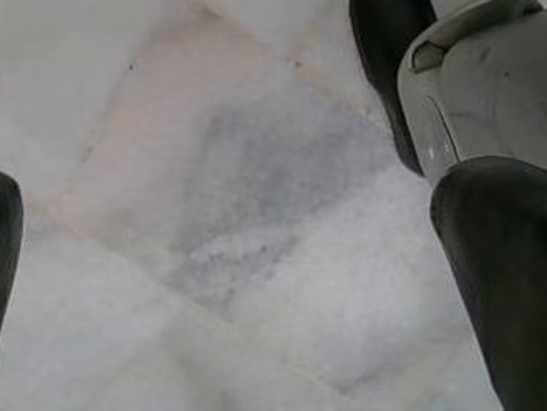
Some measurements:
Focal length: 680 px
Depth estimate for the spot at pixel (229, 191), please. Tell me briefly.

Maybe 65.1 cm.

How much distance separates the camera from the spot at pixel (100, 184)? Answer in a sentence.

It's roughly 64.4 cm from the lens.

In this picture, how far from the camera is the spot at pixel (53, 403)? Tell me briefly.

About 72.4 cm from the camera.

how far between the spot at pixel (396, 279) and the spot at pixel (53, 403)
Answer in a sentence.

I'd say 38.8 cm.

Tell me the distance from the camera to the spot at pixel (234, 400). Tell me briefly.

72.8 cm or so.

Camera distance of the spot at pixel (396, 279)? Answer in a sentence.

The spot at pixel (396, 279) sits about 68.7 cm away.

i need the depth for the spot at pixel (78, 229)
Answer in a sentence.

The spot at pixel (78, 229) sits about 65.9 cm away.

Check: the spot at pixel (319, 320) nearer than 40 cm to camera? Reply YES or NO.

NO.

